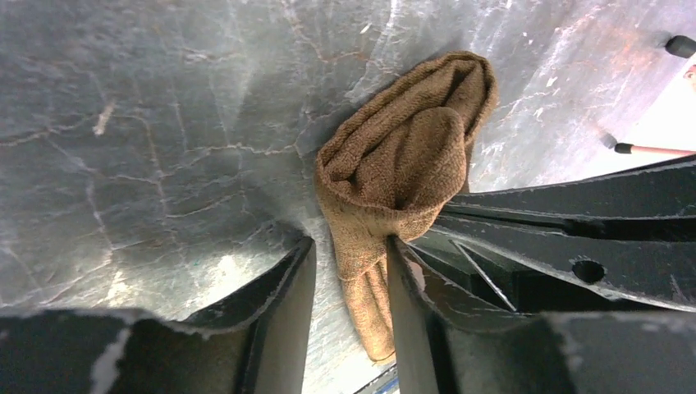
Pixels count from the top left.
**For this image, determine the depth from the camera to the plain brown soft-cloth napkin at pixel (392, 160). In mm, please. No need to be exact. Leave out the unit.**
133

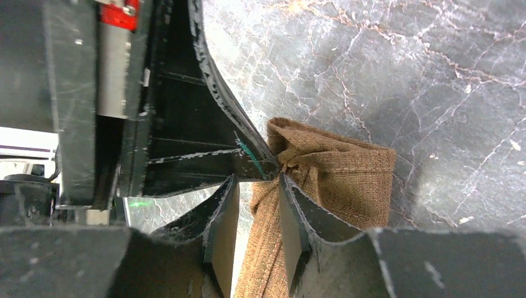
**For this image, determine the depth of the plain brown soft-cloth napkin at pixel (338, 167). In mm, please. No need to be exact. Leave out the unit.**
142

